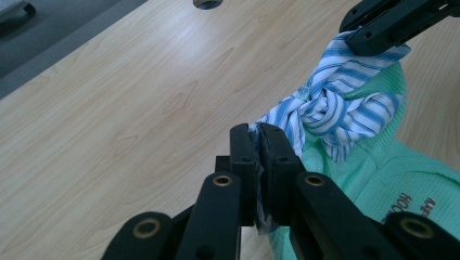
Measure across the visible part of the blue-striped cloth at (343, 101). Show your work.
Actual size ≈ 4.4 cm
Edge pixels: (313, 73), (377, 133)
Apparent size = sqrt((377 - 313)^2 + (133 - 73)^2) = 88 px
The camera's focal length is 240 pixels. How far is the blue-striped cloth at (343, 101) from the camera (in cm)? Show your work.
Depth = focal length * actual size / apparent size = 240 * 4.4 / 88 = 12.0 cm
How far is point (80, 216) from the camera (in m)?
0.225
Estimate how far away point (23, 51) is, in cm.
115.2
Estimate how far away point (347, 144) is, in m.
0.127
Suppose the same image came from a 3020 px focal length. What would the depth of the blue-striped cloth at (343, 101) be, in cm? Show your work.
Depth = focal length * actual size / apparent size = 3020 * 4.4 / 88 = 151.0 cm
